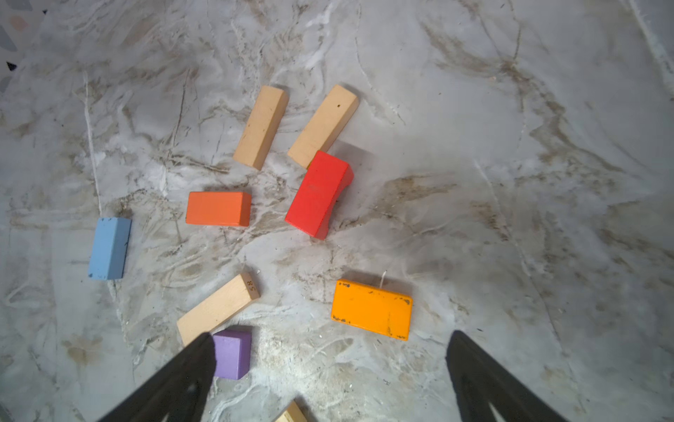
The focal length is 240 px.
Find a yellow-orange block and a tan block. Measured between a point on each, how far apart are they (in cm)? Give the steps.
Yellow-orange block: at (375, 309), depth: about 17.4 cm
Tan block: at (331, 117), depth: about 21.0 cm
Gap in the image plane: about 14.8 cm
Depth gap = 21.0 - 17.4 = 3.6 cm
Total distance = sqrt(gap in the image plane^2 + depth gap^2) = sqrt(14.8^2 + 3.6^2) = 15.2 cm
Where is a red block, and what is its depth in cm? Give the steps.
Position in the image: (328, 176)
Opposite edges: (303, 231), (337, 158)
Size in pixels = sqrt((337 - 303)^2 + (231 - 158)^2) = 81 px
Actual size: about 5.9 cm
Distance from the camera = focal length * actual size / size in pixels = 240 * 5.9 / 81 = 17.5 cm
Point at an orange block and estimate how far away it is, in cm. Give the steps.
Position in the image: (214, 208)
Opposite edges: (187, 207), (250, 209)
Size in pixels = sqrt((250 - 187)^2 + (209 - 207)^2) = 63 px
Actual size: about 6.3 cm
Distance from the camera = focal length * actual size / size in pixels = 240 * 6.3 / 63 = 24.0 cm
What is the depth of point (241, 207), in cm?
21.7
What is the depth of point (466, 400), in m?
0.082
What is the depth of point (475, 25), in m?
0.207
